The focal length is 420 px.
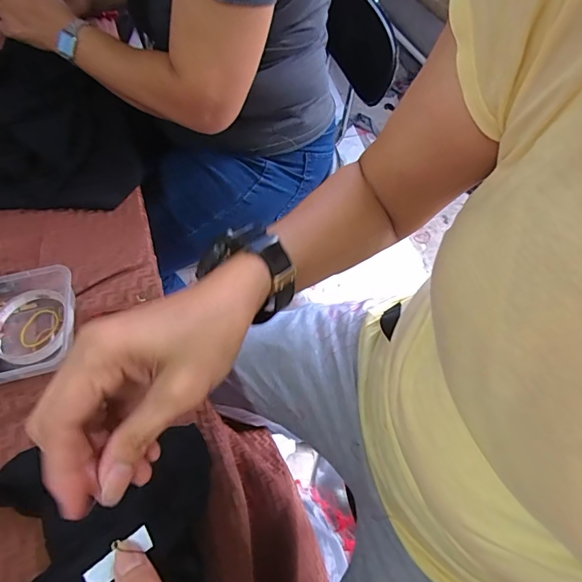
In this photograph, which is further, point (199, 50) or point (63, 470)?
point (199, 50)

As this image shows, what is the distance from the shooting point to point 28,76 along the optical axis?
56.3cm

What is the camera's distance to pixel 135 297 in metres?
0.482

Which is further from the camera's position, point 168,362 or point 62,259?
point 62,259

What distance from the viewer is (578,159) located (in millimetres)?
203

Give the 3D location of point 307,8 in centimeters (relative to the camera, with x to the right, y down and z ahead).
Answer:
(2.1, -38.2, 55.3)

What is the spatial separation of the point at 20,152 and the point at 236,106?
306 millimetres

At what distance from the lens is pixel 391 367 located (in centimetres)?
40.0

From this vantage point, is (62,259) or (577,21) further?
(62,259)

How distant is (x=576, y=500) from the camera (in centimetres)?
22.5

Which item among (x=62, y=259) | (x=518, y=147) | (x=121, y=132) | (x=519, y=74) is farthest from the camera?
(x=121, y=132)

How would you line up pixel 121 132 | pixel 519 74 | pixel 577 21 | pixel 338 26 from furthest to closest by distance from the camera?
pixel 338 26
pixel 121 132
pixel 519 74
pixel 577 21

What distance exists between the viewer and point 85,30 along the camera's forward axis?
0.523 m

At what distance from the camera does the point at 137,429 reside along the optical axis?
8.65 inches

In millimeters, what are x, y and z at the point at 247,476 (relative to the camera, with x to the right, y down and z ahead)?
(-76, 316, 739)

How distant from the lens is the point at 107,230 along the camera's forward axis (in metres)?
0.531

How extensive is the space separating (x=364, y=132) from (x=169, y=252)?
3.416ft

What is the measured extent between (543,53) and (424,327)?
9.09 inches

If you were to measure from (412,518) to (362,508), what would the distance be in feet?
0.312

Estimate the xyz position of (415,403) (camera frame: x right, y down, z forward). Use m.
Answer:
(0.101, 0.092, 0.354)

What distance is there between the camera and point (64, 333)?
0.449 meters

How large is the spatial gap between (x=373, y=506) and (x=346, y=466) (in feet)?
0.180

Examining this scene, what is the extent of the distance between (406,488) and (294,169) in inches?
19.61
